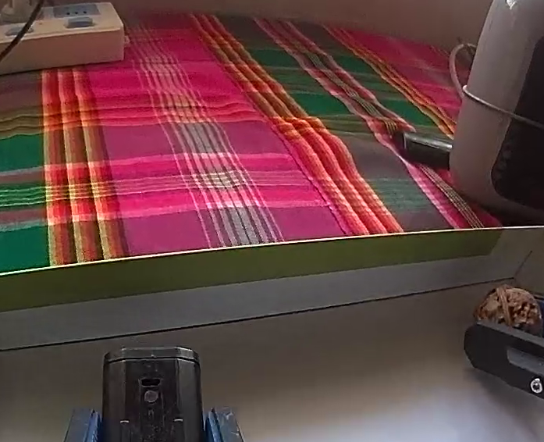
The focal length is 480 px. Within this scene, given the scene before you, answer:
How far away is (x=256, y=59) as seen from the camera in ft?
1.174

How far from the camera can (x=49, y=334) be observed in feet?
0.440

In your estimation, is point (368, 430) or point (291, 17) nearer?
point (368, 430)

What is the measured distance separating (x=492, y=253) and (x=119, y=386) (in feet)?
0.531

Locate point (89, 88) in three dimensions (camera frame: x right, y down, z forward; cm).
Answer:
(-10.7, -8.5, 27.5)

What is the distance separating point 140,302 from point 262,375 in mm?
46

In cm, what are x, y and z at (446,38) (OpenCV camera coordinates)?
(22.5, -22.7, 54.3)

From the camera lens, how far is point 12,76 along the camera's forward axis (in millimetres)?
275

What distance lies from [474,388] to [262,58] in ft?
0.934

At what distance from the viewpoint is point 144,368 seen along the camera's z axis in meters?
0.113

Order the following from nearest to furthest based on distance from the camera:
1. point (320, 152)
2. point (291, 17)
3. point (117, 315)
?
point (117, 315) → point (320, 152) → point (291, 17)

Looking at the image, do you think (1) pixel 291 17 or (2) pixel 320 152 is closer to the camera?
(2) pixel 320 152

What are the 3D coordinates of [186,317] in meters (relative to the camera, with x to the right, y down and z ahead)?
(-0.027, 0.031, 0.151)

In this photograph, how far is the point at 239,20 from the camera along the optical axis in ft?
1.413

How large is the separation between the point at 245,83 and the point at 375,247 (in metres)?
0.193

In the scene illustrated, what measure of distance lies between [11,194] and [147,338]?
3.81 inches

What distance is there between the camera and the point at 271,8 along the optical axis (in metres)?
0.455

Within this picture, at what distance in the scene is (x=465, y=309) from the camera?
19.6 cm

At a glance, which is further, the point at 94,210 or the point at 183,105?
the point at 183,105

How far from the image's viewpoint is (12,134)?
0.735 ft

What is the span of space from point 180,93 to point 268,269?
17.4 cm

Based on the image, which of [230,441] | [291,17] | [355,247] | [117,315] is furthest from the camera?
[291,17]

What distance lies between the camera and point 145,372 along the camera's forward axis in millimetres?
113
